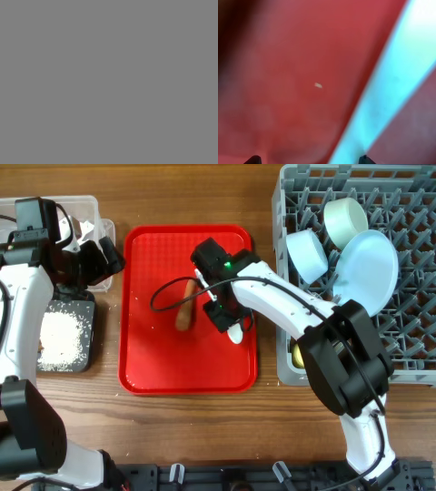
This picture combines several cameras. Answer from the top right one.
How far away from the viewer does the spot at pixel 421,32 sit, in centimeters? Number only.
9

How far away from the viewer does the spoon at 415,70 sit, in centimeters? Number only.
9

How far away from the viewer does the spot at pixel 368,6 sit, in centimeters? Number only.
8

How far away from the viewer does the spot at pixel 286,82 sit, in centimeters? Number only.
9

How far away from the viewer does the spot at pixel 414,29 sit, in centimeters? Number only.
9

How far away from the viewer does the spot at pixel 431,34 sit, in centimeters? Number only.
9

